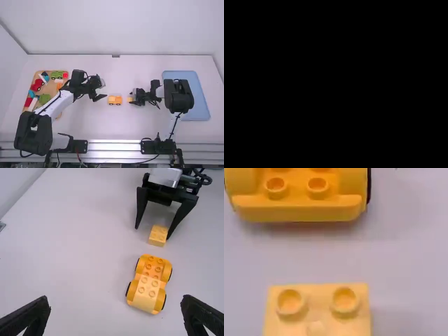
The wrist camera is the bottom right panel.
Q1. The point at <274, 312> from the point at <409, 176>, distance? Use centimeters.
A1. 10.4

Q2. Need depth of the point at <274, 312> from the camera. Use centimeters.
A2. 9.4

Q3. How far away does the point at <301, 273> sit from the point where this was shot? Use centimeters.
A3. 12.6

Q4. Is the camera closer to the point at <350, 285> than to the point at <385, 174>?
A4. yes

